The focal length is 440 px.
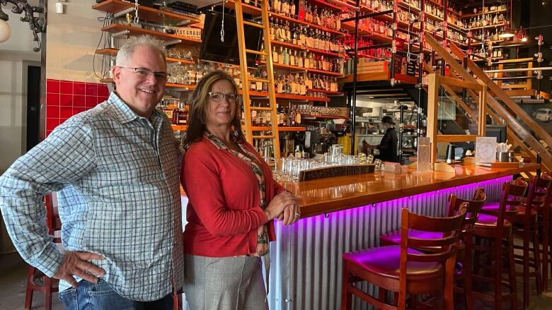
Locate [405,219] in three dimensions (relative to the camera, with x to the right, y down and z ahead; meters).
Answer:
(0.59, 0.29, 2.02)

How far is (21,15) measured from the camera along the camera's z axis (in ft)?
17.0

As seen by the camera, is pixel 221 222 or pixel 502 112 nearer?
pixel 221 222

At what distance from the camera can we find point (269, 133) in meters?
6.09

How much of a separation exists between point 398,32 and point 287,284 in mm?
7997

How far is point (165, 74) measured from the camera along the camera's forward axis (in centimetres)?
156

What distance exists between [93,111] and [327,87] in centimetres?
589

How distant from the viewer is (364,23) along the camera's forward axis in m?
8.00

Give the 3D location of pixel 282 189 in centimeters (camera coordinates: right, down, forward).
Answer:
(3, 15, 195)

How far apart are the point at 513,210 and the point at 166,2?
370 cm

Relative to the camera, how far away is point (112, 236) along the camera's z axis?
1388 millimetres

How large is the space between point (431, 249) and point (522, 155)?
5239mm

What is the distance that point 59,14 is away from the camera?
14.9 ft

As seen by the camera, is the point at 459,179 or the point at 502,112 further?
the point at 502,112

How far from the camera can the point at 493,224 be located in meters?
3.20

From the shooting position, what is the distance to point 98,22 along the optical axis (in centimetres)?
477

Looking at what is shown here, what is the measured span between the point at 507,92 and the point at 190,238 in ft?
28.7

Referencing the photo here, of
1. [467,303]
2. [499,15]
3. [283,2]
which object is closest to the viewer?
[467,303]

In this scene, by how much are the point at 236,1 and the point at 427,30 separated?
6549 mm

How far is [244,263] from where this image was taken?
1.69 meters

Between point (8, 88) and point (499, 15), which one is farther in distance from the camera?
point (499, 15)

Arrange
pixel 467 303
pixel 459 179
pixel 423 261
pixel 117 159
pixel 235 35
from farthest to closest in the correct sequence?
pixel 235 35 → pixel 459 179 → pixel 467 303 → pixel 423 261 → pixel 117 159

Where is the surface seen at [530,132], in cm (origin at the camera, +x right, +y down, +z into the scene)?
(418, -37, 727)
